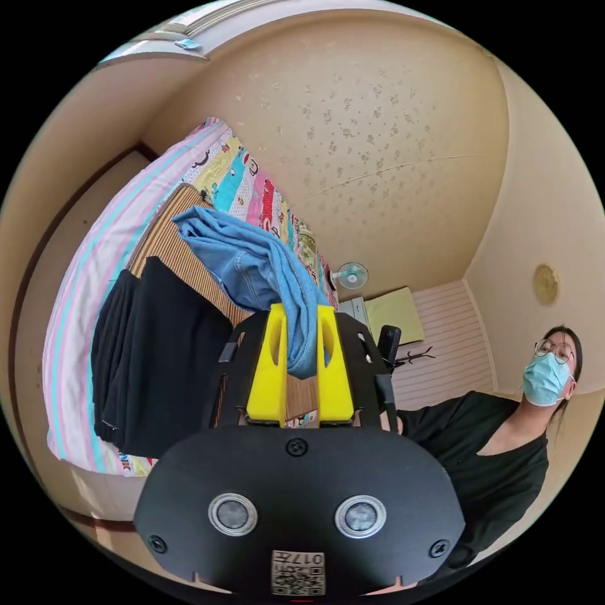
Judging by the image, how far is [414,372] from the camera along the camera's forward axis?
2643 mm

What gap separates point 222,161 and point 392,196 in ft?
4.867

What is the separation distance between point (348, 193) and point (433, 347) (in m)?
2.832

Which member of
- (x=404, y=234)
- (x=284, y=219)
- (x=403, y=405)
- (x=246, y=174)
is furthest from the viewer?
(x=403, y=405)

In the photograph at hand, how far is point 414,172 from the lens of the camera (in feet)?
3.744

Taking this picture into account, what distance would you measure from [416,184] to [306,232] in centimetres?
118.3

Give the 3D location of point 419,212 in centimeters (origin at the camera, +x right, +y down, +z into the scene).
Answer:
(121.2, -103.2, 152.0)

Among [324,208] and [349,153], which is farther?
[324,208]

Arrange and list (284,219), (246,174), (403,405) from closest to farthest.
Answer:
(246,174), (284,219), (403,405)

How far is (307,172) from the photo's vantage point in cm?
121.2

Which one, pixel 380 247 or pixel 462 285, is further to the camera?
pixel 462 285

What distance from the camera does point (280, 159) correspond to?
42.78 inches

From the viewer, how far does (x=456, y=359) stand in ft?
7.827

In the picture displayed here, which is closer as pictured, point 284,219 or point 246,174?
point 246,174

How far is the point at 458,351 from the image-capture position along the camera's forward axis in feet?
7.925

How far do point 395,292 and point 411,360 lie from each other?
1240 millimetres

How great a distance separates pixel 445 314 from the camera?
2734 millimetres

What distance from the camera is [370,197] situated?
142.0 centimetres

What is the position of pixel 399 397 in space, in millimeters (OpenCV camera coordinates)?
(1587, 1505, 2591)

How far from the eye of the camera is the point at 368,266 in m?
2.277

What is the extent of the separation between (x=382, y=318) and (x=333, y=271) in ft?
4.215

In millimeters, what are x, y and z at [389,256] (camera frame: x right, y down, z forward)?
(1084, -683, 2131)

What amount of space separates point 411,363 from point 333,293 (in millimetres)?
1962
